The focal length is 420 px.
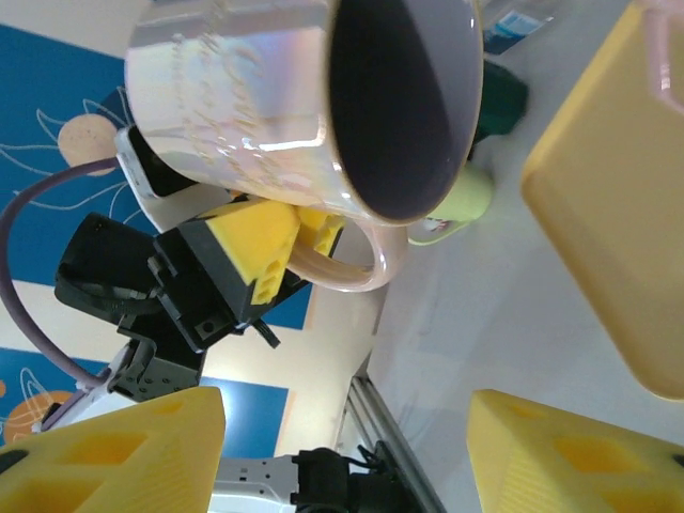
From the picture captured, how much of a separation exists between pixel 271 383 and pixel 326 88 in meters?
0.802

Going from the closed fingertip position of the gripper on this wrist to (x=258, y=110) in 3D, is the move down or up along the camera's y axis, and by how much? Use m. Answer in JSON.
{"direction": "up", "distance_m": 0.074}

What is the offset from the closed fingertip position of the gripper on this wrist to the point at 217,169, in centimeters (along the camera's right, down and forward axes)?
(-4.6, -6.5, 5.7)

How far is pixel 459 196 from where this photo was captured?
48.7 cm

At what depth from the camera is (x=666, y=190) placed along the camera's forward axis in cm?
28.5

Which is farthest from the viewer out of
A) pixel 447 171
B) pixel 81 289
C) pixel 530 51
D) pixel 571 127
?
pixel 530 51

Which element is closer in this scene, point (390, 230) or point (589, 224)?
point (390, 230)

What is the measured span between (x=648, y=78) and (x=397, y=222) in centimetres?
31.2

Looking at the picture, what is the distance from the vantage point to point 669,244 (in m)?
0.276

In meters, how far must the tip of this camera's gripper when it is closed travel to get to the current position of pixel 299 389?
0.796

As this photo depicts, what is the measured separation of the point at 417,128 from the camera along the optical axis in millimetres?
162

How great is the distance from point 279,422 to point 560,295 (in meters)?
0.654

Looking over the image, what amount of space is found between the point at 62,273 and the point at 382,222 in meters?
0.241

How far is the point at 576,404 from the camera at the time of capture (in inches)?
12.69

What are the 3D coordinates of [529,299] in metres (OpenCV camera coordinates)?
(0.181, 0.041, 0.400)

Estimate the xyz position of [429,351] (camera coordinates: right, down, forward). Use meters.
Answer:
(0.122, 0.129, 0.575)

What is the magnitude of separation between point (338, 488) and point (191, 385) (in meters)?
0.289

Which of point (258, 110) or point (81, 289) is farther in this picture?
point (81, 289)

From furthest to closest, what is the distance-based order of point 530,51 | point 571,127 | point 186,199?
1. point 530,51
2. point 571,127
3. point 186,199

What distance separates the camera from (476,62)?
140 mm

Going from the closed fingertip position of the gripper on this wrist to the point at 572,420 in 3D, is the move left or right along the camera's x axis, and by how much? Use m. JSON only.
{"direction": "right", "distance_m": 0.040}

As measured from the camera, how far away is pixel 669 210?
0.921 ft

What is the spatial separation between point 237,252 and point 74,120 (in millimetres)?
691

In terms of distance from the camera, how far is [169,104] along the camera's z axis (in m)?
0.145

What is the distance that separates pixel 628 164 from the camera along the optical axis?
320 millimetres

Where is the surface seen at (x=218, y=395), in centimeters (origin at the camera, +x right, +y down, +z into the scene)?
(-2.6, 3.0, 9.0)
